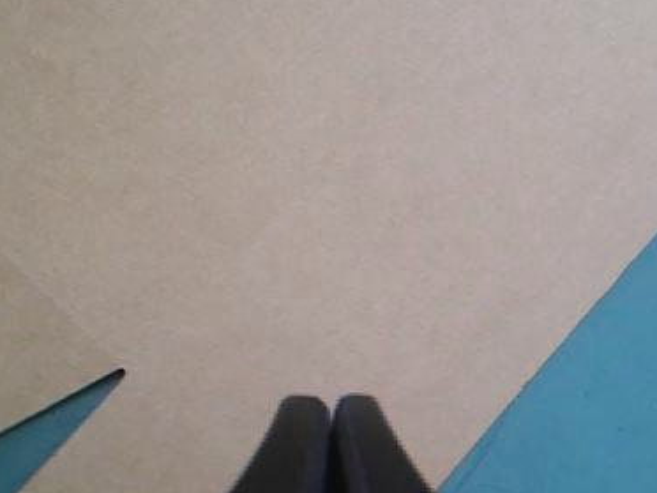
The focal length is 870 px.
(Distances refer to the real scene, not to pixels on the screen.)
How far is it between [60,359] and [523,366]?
15.5 cm

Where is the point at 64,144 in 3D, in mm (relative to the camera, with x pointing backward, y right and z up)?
(-305, -92, 36)

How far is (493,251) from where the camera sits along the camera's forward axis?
31.4cm

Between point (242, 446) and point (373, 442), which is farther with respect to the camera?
point (242, 446)

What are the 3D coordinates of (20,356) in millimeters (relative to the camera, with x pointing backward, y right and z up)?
(-280, -99, -35)

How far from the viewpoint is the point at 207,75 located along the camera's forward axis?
0.32 metres

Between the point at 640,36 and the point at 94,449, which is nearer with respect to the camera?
the point at 94,449

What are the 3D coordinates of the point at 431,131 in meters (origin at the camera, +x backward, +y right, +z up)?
(-0.325, 0.039, 0.043)

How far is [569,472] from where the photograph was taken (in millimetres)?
293

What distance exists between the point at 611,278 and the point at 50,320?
19.6cm

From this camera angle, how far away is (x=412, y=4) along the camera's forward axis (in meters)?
0.34

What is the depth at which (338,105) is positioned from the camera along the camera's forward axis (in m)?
0.32

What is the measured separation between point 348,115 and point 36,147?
112 mm

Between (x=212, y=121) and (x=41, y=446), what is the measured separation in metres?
0.12

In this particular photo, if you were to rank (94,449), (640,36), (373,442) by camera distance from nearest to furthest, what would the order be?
(373,442) → (94,449) → (640,36)

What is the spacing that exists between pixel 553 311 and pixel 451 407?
52 millimetres

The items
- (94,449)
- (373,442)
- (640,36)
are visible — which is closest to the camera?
(373,442)

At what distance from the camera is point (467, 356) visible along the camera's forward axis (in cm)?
30.0

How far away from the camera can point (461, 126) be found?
12.90 inches

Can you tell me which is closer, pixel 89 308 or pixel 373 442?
pixel 373 442

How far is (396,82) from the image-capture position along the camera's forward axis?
0.33m

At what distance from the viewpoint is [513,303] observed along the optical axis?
309 mm

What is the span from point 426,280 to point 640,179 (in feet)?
0.31
